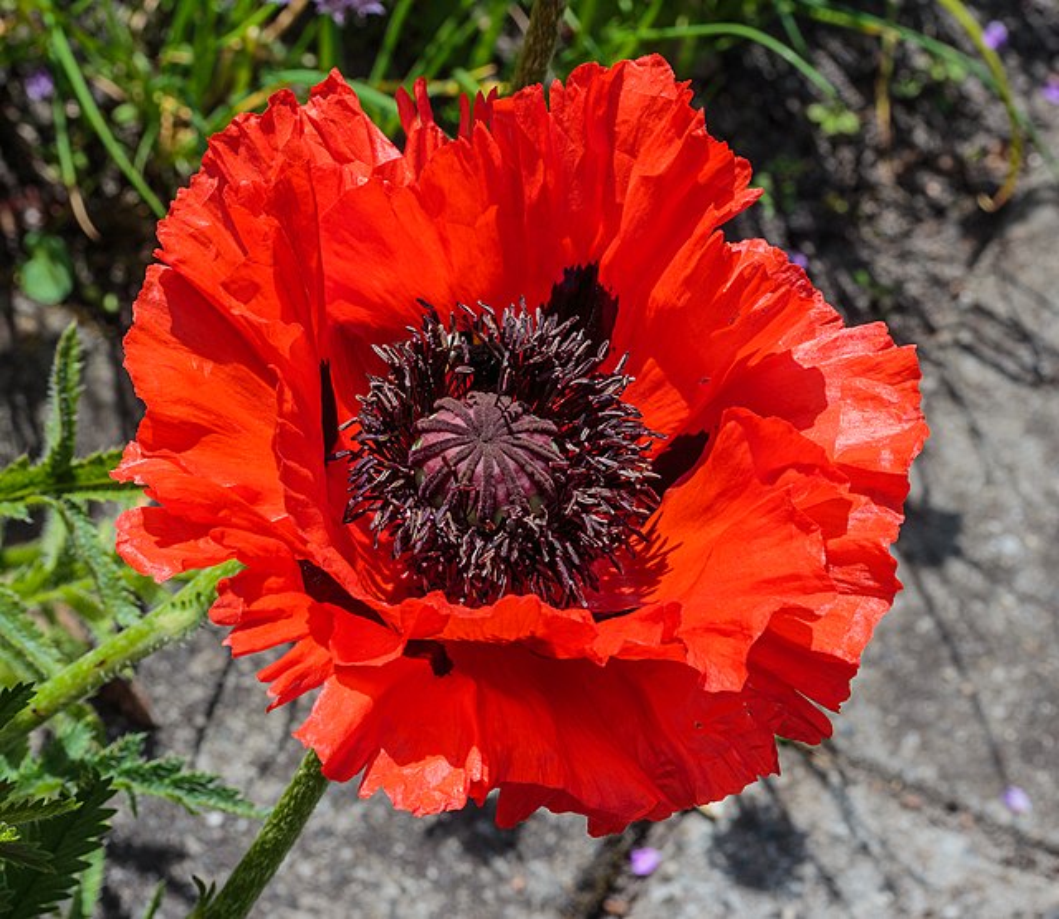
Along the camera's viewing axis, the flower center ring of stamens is 13 inches out.
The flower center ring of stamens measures 2 inches across.
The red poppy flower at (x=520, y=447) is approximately 5 inches in width.
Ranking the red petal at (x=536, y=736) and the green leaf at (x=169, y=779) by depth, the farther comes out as the green leaf.
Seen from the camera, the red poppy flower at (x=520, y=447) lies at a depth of 13 inches.
